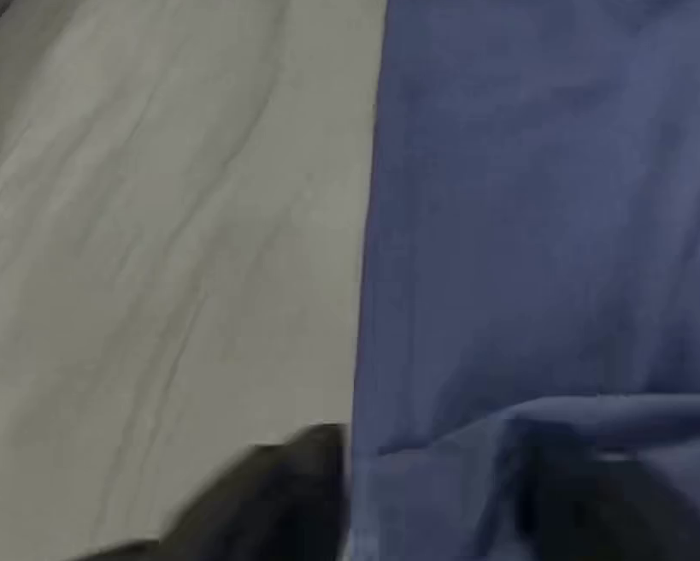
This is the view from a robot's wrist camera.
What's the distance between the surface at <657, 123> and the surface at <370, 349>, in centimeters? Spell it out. Sixteen centimetres
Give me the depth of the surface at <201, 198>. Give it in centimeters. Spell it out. Twenty-one centimetres
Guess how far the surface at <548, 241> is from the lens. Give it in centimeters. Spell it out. Eighteen centimetres
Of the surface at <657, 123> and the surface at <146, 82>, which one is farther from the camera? The surface at <146, 82>
